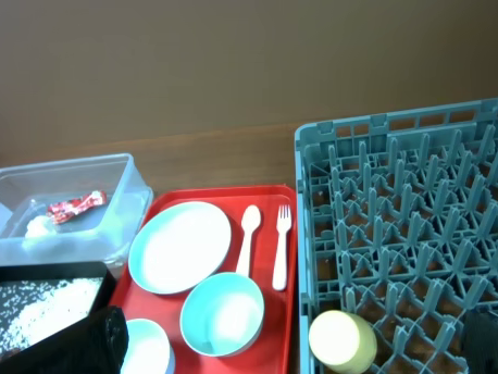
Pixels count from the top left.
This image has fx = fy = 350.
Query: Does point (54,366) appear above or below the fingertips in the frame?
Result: Below.
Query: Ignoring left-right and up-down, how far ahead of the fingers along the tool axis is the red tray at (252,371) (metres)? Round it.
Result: 0.26 m.
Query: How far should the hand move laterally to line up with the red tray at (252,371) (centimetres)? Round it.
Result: 6 cm to the left.
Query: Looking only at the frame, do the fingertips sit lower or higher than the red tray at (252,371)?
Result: Higher.
